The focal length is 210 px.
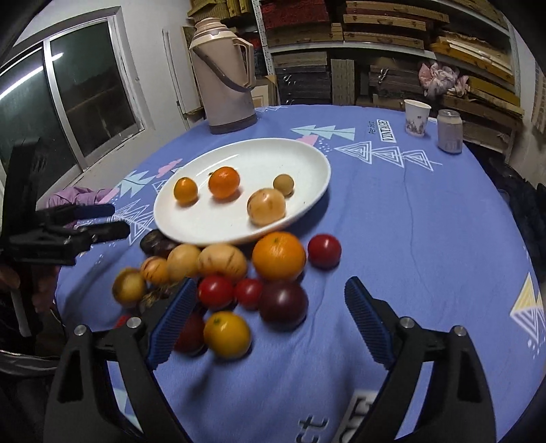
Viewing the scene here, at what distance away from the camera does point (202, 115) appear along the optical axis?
161.2cm

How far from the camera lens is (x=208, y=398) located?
11.6 cm

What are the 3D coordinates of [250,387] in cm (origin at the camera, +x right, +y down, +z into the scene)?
(-1.4, 12.4, 12.2)

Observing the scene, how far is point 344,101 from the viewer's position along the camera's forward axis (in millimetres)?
1212

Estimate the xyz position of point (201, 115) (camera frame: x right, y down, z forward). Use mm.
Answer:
(-598, -962, 1607)

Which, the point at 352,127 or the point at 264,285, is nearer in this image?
the point at 264,285

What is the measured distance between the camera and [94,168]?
94.8 centimetres

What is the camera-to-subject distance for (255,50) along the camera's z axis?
1165 millimetres

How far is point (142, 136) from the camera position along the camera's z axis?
120.6cm

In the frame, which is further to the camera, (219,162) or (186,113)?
(186,113)

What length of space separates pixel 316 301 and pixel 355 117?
55.4cm

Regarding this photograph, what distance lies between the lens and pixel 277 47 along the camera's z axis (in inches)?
42.03

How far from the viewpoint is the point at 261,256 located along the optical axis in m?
0.178

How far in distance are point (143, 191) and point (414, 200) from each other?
510 mm

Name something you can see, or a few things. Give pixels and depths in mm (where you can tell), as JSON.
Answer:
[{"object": "small brownish ball", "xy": [283, 184], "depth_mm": 257}, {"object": "dark plum", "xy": [283, 302], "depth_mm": 144}, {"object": "plate", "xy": [300, 160], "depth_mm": 323}, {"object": "can", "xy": [449, 130]}, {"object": "paper cup", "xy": [417, 118], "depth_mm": 356}, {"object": "blue cloth", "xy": [392, 239], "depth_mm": 202}]

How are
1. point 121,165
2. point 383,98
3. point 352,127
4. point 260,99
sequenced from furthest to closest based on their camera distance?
point 260,99 → point 121,165 → point 383,98 → point 352,127

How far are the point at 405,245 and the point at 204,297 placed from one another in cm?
20.6

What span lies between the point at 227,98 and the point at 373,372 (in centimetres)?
64.3
